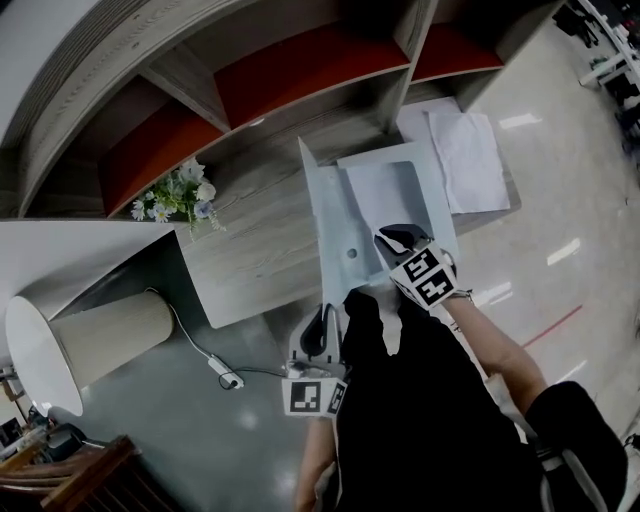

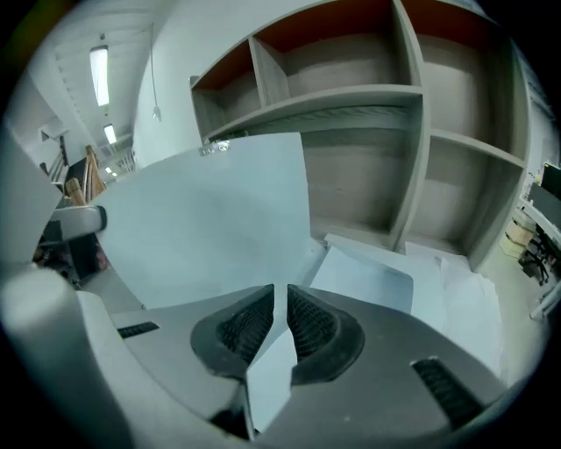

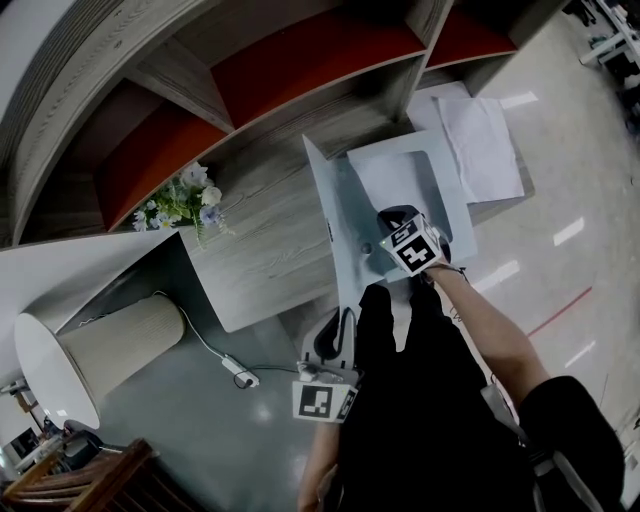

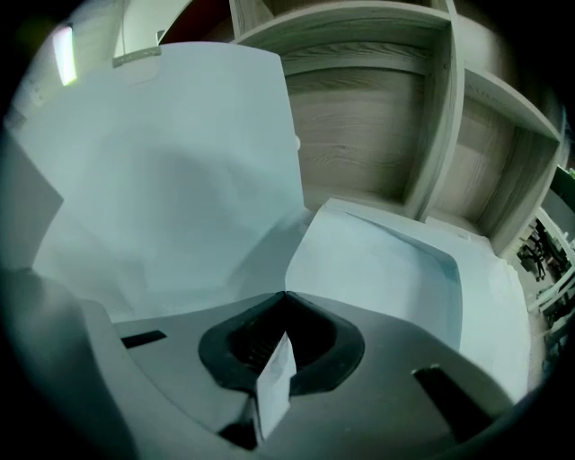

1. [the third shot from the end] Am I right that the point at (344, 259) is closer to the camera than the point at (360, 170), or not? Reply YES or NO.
YES.
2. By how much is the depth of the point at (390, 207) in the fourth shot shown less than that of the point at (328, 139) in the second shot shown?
5.7cm.
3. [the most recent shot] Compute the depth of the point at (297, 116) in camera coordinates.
27.6cm.
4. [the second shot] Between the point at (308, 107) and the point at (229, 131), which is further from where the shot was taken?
The point at (229, 131).
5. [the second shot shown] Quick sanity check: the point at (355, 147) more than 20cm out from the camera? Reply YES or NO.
YES.
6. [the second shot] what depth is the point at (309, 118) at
30.6cm.
